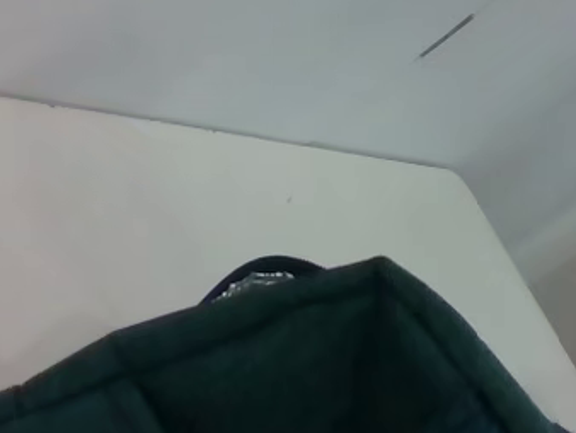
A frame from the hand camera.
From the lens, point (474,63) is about 70.8 cm away.
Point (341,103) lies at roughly 66.8 cm from the camera.
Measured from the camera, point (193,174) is 57.5 cm away.
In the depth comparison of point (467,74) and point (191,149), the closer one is point (191,149).
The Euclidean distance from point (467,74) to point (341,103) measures 10.8 cm.
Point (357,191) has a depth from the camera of 73.0 cm.
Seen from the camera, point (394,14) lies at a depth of 58.7 cm.
